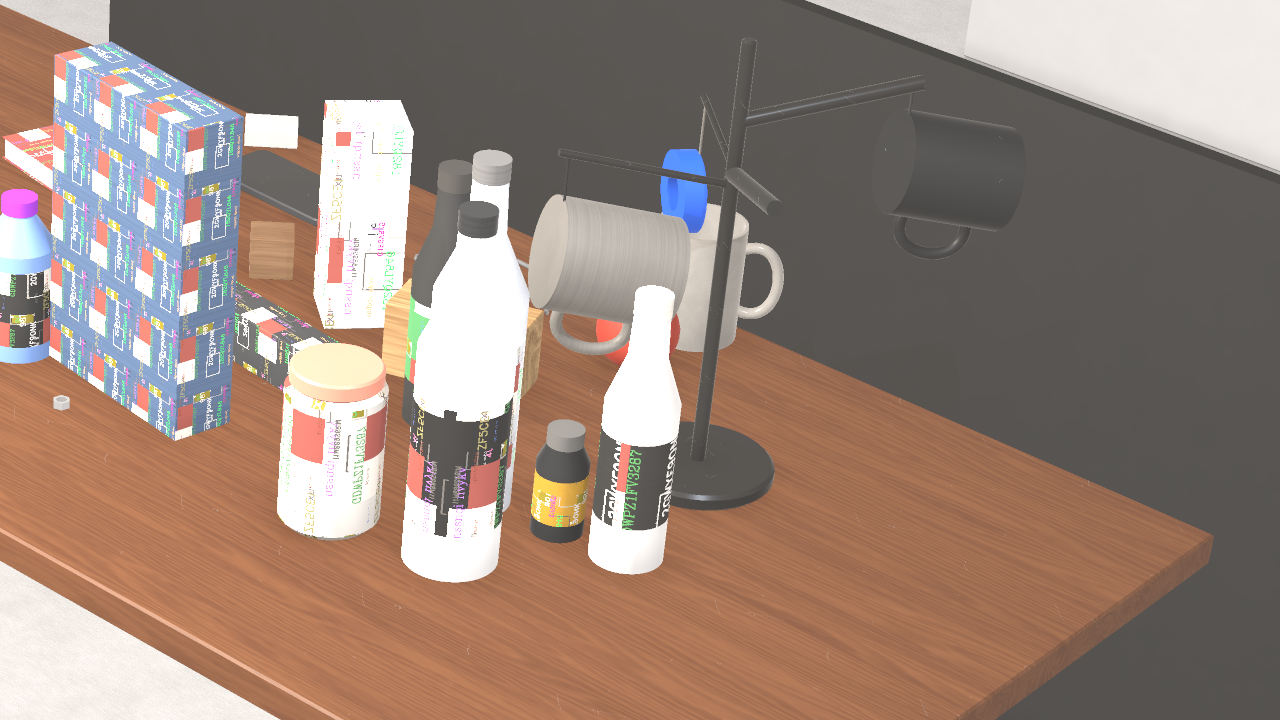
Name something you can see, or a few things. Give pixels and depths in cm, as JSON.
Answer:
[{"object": "bottle", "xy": [24, 279], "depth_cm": 268.9}, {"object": "cube", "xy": [271, 250], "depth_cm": 289.9}]

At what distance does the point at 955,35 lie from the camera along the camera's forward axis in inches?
232.13

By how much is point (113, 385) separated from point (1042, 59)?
328.2 cm

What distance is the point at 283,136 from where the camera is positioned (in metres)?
3.16

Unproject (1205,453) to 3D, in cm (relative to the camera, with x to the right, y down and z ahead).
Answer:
(53.9, 8.9, 306.5)

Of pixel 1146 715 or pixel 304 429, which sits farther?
pixel 1146 715

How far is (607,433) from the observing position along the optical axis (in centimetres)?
247.9

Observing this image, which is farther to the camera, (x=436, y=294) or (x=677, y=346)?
(x=677, y=346)

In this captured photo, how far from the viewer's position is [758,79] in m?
3.26

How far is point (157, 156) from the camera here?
2544 mm

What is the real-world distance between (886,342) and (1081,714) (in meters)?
0.42

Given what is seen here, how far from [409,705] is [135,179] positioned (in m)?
0.52

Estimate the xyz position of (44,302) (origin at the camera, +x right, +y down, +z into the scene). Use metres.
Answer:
(-0.502, -0.048, 2.712)

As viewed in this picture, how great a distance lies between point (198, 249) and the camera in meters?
2.57

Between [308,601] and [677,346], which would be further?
[677,346]

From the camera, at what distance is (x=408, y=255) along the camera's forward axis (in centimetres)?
298.4

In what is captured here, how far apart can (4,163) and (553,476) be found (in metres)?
0.82

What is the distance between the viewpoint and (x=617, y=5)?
3.34 metres
